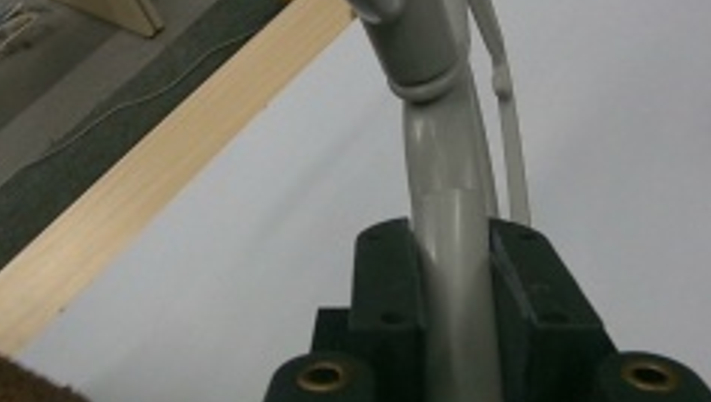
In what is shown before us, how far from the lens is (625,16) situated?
1.480ft

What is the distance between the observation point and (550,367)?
7.6 centimetres

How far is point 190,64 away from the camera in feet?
5.47

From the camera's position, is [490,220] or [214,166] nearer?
[490,220]

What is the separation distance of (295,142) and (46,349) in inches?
8.13

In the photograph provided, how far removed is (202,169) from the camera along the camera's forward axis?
18.39 inches

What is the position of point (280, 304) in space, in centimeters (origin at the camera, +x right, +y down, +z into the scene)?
(-4.3, 6.1, 38.1)

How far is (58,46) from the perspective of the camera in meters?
1.87

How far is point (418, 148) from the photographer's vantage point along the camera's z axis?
0.389ft

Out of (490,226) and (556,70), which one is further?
(556,70)

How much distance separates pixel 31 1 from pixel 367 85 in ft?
6.44

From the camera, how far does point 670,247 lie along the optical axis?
338 mm

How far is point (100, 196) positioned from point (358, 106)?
0.693ft

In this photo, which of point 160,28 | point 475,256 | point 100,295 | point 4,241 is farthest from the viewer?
point 160,28

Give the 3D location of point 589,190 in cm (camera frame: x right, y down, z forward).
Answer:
(13.7, -0.6, 37.3)

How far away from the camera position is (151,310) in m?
0.40

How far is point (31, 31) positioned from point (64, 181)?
69.5 cm

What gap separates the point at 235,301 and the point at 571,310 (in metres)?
0.33

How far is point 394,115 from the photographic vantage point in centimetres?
45.2

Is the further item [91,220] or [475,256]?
[91,220]

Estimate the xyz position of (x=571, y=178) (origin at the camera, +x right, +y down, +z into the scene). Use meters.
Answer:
(0.129, -0.013, 0.382)

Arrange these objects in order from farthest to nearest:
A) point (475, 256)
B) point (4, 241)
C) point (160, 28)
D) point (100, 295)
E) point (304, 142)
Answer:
point (160, 28), point (4, 241), point (304, 142), point (100, 295), point (475, 256)

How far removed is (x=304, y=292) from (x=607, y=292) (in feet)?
0.56
